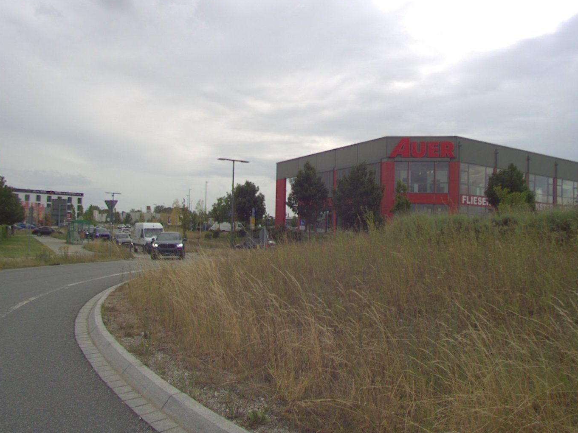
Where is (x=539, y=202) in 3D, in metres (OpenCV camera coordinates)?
(4.90, -0.26, 8.52)

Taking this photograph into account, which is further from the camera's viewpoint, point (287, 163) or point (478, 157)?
point (287, 163)

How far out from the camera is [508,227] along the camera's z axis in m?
8.92

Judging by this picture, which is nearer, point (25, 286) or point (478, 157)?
point (25, 286)

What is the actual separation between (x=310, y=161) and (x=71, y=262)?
42.4 meters

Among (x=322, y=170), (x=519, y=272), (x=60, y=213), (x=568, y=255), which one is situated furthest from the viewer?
(x=60, y=213)

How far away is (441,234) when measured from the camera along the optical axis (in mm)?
8679

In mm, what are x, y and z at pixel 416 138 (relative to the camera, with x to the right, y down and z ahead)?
(13811, -8284, 46597)

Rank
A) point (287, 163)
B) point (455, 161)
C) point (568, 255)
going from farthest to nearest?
point (287, 163) > point (455, 161) > point (568, 255)

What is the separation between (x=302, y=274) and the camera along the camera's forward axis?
310 inches

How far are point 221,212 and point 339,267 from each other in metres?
53.6

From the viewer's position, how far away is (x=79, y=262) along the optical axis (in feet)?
68.8

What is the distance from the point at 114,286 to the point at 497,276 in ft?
29.6

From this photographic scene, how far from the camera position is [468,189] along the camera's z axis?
4706 cm

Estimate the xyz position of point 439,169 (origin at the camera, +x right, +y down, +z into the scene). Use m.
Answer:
(19.64, -5.99, 56.37)

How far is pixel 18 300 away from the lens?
858 centimetres

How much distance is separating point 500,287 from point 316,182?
4349cm

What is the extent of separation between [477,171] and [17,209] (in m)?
56.6

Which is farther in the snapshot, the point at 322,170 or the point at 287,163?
the point at 287,163

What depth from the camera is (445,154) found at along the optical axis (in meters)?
46.1

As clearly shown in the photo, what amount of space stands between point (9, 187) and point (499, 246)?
157 feet

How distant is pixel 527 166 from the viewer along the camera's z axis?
53505 millimetres

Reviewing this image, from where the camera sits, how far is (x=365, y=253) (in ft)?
32.5
